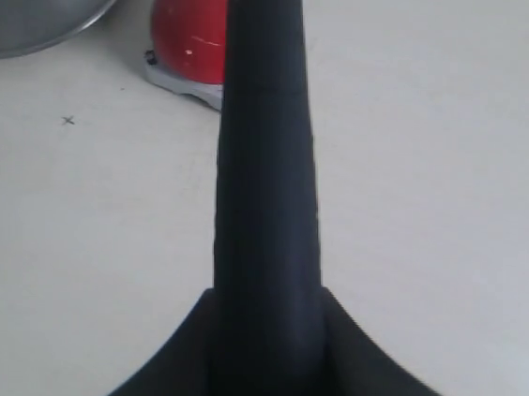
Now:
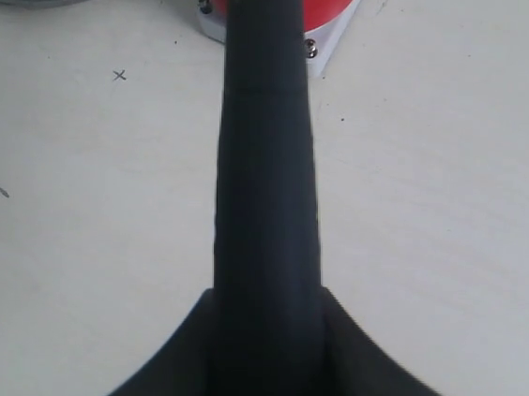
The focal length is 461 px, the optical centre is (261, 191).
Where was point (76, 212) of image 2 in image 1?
[28, 250]
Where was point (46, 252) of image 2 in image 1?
out of view
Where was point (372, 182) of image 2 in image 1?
hidden
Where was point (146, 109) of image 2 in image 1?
[96, 150]
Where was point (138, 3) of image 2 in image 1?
[85, 54]
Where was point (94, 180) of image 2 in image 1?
[46, 219]
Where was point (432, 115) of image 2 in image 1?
[352, 151]
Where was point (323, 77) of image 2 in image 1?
hidden
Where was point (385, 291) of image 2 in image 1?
hidden
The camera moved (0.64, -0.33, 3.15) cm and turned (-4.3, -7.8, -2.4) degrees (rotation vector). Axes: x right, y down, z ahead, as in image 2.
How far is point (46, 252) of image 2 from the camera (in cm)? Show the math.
Same point in image 1: out of view, so can't triangulate
Estimated depth ≈ 28.8 cm
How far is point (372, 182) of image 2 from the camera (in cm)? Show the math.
Same point in image 1: hidden, so can't triangulate
Estimated depth ≈ 27.5 cm
